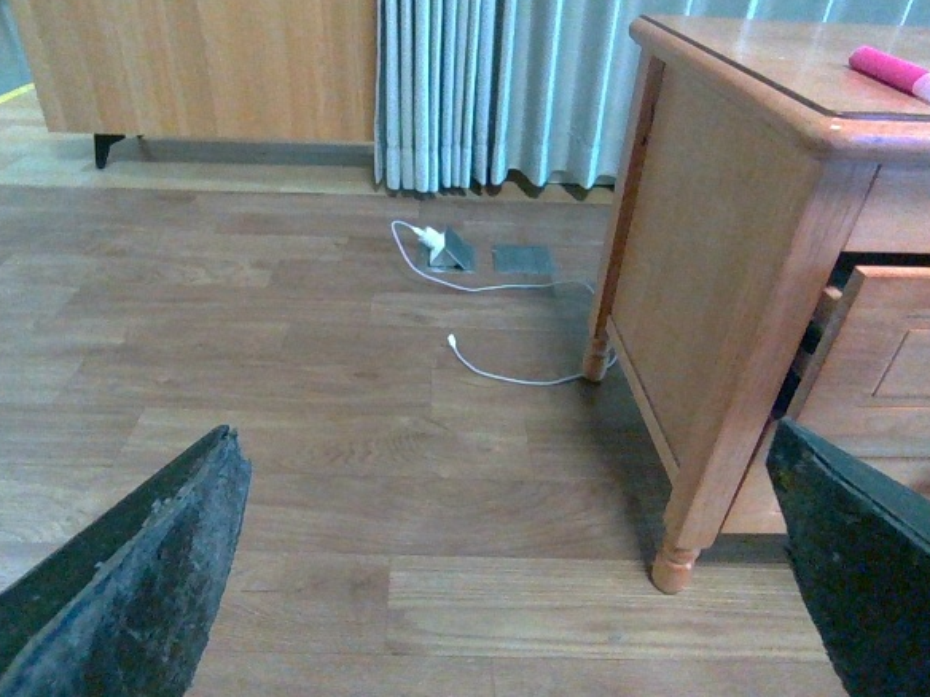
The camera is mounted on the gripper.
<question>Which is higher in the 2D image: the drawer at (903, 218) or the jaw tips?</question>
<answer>the drawer at (903, 218)</answer>
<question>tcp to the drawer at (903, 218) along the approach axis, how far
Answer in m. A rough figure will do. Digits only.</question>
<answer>0.32</answer>
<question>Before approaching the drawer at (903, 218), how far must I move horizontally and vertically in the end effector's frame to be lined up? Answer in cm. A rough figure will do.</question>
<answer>30 to the right, 8 down</answer>
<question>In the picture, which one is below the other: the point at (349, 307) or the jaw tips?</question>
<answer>the jaw tips</answer>
